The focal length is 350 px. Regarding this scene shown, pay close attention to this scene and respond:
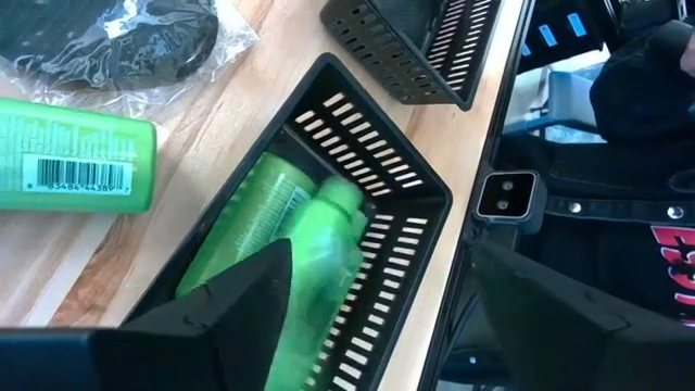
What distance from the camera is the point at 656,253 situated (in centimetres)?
34.6

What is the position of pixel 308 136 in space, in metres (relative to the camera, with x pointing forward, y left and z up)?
(0.201, 0.023, 0.036)

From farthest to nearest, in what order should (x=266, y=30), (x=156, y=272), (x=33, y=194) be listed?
(x=266, y=30) > (x=156, y=272) > (x=33, y=194)

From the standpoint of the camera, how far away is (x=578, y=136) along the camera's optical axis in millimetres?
466

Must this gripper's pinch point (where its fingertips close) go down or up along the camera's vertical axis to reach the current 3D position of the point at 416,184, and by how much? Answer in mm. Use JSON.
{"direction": "up", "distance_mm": 28}

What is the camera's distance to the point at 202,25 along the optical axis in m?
0.170

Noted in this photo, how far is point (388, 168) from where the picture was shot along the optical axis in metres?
0.204

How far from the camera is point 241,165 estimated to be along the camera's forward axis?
132mm

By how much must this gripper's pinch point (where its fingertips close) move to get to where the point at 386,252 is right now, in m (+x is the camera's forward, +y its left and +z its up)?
(0.095, -0.011, -0.012)

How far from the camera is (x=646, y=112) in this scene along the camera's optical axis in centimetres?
37.0

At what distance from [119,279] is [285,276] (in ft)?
0.313

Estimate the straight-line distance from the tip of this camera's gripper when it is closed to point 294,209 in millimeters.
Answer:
64

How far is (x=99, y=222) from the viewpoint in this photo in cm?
14.4

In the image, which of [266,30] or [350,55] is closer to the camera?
[266,30]

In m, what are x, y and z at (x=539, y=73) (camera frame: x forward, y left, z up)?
(0.642, -0.349, 0.231)

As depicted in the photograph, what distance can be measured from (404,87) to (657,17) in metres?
0.552

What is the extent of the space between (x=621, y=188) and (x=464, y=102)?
275 millimetres

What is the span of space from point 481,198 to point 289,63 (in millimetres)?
195

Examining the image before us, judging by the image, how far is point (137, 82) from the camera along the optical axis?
0.502 ft

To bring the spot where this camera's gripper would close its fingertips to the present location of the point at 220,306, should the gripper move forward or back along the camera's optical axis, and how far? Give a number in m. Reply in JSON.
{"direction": "back", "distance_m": 0.045}

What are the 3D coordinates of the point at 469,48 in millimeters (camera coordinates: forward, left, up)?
(247, -85, 106)

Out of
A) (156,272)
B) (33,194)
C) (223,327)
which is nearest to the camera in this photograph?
(223,327)

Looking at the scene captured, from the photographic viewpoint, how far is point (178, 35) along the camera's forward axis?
0.162 metres

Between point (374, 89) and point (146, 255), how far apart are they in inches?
6.85

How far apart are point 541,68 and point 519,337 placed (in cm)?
71.1

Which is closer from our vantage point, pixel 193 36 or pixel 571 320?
pixel 571 320

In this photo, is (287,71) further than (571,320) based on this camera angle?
Yes
